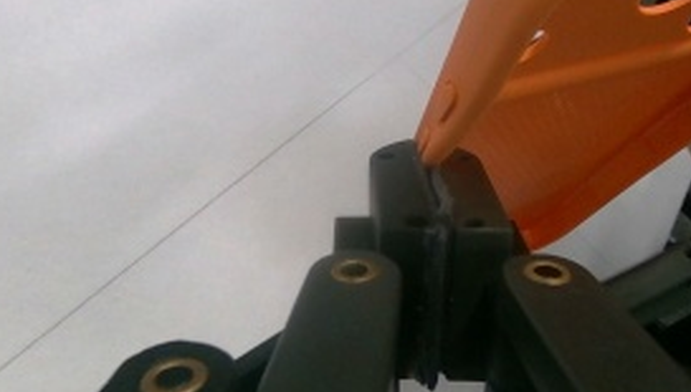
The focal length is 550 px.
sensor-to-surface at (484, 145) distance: 13.5 centimeters.
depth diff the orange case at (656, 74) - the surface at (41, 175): -8.8 centimeters.
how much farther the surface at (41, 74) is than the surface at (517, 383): 16.1 centimeters.
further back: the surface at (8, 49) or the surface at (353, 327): The surface at (8, 49).
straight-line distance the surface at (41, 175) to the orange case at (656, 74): 21.1 centimeters.
